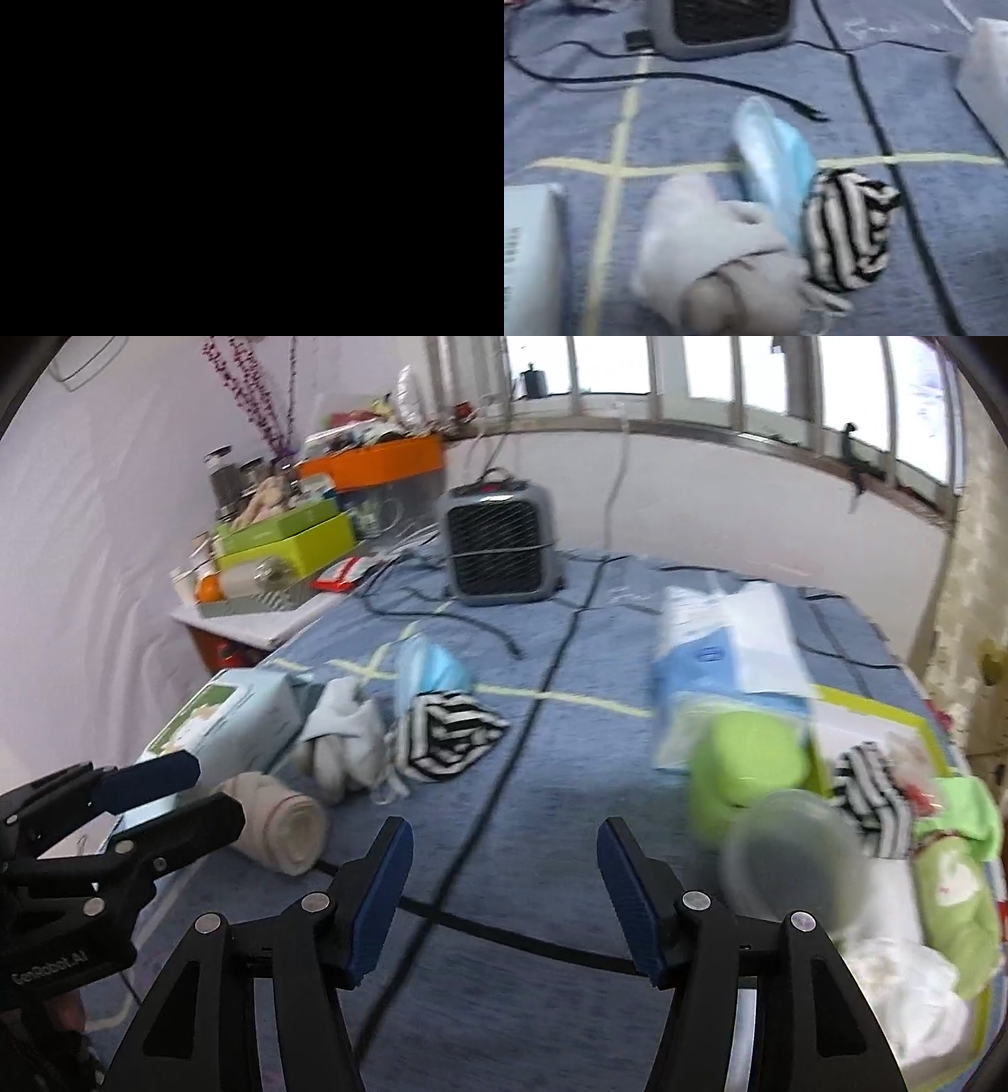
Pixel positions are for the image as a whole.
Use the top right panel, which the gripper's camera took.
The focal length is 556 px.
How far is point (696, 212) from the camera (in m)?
0.211
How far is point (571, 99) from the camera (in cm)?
34.2
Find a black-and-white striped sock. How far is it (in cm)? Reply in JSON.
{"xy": [850, 223], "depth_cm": 22.6}
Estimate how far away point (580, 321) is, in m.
0.218
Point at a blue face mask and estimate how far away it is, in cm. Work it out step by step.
Location: (773, 151)
Opposite edges: (744, 183), (815, 161)
Span in pixels = sqrt((815 - 744)^2 + (183 - 161)^2) = 74 px
Physical span ≈ 3.7 cm
Distance from the camera = focal length * physical span / span in pixels = 556 * 3.7 / 74 = 27.8 cm
